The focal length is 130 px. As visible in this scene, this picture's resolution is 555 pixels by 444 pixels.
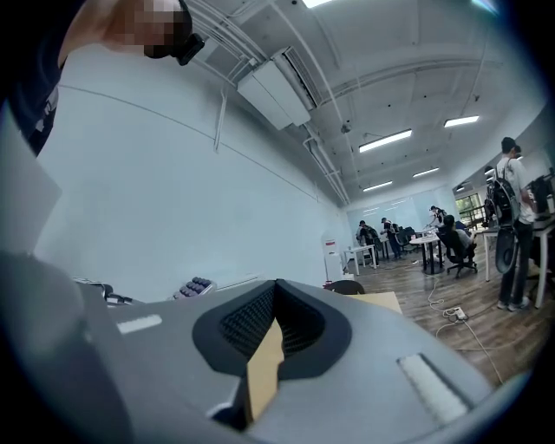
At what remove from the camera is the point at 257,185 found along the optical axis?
4.501 ft

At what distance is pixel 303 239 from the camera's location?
78.65 inches

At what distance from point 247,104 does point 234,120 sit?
0.593 m

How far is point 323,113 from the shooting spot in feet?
7.302

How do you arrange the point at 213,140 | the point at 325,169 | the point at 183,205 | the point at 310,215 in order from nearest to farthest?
the point at 183,205
the point at 213,140
the point at 310,215
the point at 325,169

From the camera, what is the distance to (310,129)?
1.811 meters

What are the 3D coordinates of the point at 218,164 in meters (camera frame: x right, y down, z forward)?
(-0.510, -0.463, 1.012)

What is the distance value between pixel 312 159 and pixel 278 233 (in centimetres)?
277.7

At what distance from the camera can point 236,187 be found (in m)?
1.125

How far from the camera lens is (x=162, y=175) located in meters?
0.628

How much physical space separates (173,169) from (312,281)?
2197 millimetres

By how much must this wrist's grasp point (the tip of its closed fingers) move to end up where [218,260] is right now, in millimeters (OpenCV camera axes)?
(-408, 238, 732)

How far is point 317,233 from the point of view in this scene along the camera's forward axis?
2588 mm

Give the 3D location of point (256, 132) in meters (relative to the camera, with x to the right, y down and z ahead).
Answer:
(-0.316, -1.205, 1.619)

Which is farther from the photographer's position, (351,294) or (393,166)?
(393,166)

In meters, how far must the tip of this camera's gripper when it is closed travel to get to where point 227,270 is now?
0.906

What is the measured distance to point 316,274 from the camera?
2098 millimetres

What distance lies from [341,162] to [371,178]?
1904 millimetres

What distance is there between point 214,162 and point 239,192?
34.0 centimetres

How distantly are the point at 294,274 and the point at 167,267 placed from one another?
1353 millimetres

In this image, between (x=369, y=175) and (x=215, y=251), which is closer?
(x=215, y=251)

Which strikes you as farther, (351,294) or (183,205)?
(351,294)

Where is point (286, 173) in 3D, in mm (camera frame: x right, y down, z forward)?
(125, -729, 2061)

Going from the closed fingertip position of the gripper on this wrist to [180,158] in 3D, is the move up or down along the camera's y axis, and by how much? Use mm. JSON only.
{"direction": "up", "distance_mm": 474}

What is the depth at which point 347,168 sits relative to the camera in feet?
14.799

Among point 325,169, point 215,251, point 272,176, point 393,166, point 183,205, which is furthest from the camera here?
point 393,166

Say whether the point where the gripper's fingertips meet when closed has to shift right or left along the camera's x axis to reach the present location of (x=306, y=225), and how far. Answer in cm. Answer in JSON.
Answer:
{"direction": "right", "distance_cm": 48.0}
